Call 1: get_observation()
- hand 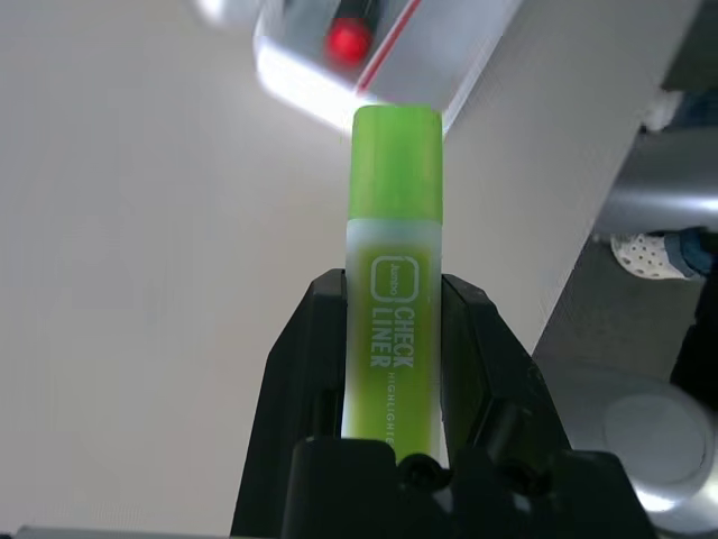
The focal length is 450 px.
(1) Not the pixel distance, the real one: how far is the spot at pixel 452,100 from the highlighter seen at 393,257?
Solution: 4 in
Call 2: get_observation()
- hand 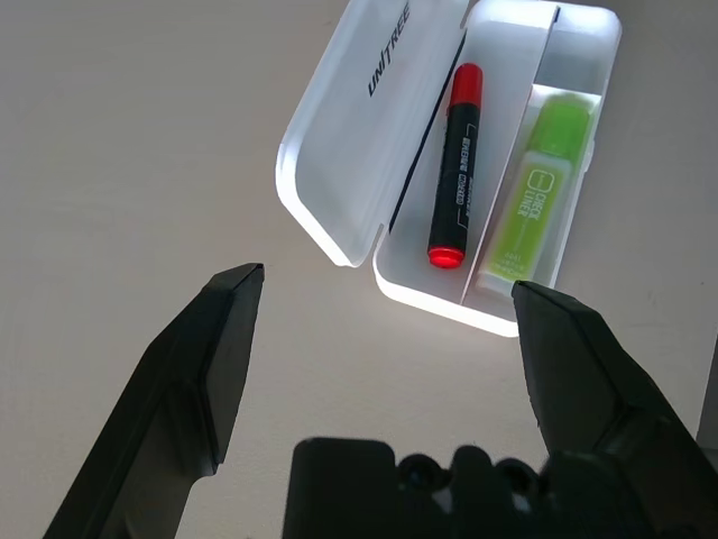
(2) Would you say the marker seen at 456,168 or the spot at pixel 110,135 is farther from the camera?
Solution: the spot at pixel 110,135
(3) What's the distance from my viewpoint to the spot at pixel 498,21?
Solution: 10 in
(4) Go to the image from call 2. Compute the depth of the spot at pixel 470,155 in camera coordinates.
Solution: 9 in
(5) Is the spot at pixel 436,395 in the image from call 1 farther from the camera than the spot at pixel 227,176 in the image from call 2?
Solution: no
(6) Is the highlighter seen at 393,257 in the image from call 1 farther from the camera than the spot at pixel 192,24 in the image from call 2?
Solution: no
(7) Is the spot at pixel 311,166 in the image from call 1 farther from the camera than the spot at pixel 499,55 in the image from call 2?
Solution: no
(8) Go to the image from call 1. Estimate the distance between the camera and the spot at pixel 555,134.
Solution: 8 in
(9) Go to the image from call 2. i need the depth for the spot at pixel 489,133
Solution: 9 in
